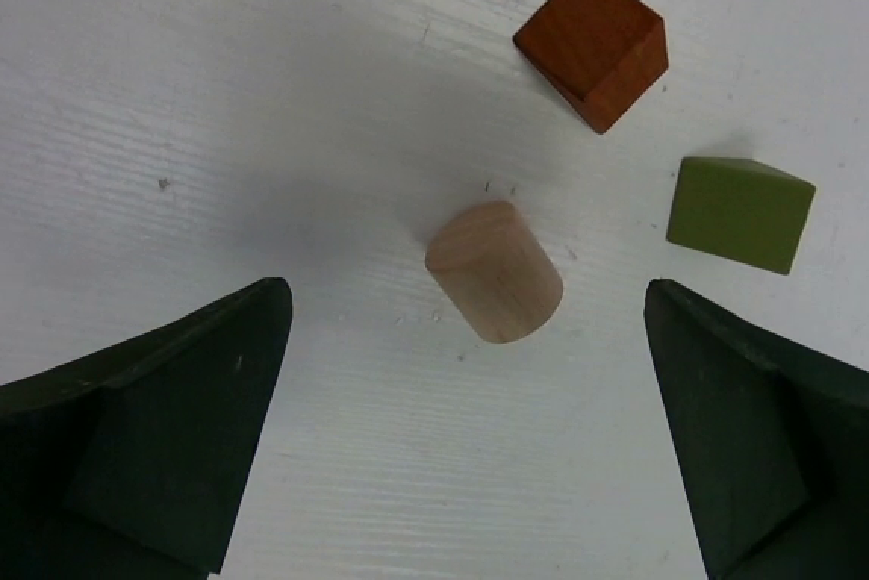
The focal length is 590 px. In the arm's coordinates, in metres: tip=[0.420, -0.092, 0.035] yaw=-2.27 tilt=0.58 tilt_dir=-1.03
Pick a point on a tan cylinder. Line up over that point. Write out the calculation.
Tan cylinder: at (486, 261)
Where the gripper would land: (456, 305)
Offset right in the picture ≈ 0.007 m
Offset up in the picture ≈ 0.013 m
Picture right, in the arm's axes = (cos(yaw), sin(yaw)) = (cos(-2.27), sin(-2.27)) = (-0.644, -0.765)
Picture up, in the arm's axes = (-sin(yaw), cos(yaw)) = (0.765, -0.644)
Move = offset right · picture right + offset up · picture up = 0.007 · (-0.644, -0.765) + 0.013 · (0.765, -0.644) = (0.005, -0.014) m
Goal = tip + move = (0.420, -0.092) + (0.005, -0.014) = (0.425, -0.106) m
Distance to move = √(0.005² + (-0.014)²) = 0.015 m
Lined up before moving (within 0.02 m)? 0.015 < 0.02, so yes
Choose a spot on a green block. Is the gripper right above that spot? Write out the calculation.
Green block: at (742, 209)
Where the gripper would land: (456, 305)
Offset right in the picture ≈ 0.089 m
Offset up in the picture ≈ 0.019 m
Picture right, in the arm's axes = (cos(yaw), sin(yaw)) = (cos(-2.27), sin(-2.27)) = (-0.644, -0.765)
Picture up, in the arm's axes = (-sin(yaw), cos(yaw)) = (0.765, -0.644)
Move = offset right · picture right + offset up · picture up = 0.089 · (-0.644, -0.765) + 0.019 · (0.765, -0.644) = (-0.043, -0.080) m
Goal = tip + move = (0.420, -0.092) + (-0.043, -0.080) = (0.377, -0.172) m
Distance to move = √((-0.043)² + (-0.080)²) = 0.091 m
Lined up (within 0.02 m)? 0.091 ≥ 0.02, so no
